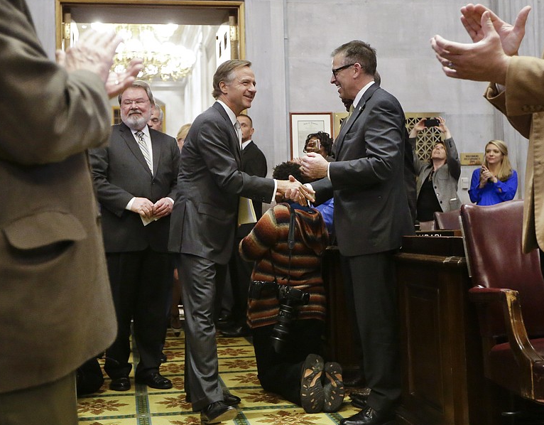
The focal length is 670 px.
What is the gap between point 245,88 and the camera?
3.74 metres

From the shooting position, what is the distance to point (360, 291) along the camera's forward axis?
3.44 meters

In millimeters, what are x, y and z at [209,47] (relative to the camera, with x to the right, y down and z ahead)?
(-1209, -3198, 12966)

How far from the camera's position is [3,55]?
118 cm

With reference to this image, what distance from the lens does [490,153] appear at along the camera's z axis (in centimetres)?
655

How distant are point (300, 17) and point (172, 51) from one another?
7877mm

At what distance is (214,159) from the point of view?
11.4 ft

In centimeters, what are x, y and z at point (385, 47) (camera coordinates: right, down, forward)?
(120, -175, 706)

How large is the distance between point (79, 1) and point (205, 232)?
158 inches

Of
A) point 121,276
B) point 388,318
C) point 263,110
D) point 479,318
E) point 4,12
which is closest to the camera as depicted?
point 4,12

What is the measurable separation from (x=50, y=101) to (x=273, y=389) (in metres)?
3.08

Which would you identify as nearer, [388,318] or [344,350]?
[388,318]

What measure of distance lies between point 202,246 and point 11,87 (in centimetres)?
233

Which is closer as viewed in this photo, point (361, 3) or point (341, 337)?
point (341, 337)

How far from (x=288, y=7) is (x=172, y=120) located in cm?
1181

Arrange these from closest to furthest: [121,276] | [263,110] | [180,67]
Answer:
[121,276] < [263,110] < [180,67]

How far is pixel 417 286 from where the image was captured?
318cm

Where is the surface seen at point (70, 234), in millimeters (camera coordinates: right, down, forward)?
(-392, 42, 1298)

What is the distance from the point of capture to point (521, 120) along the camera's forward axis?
1.97 meters

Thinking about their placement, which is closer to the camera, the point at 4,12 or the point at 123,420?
the point at 4,12

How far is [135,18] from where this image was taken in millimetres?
7139

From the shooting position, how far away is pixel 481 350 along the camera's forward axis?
8.97ft

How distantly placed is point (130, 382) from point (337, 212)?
1935 mm
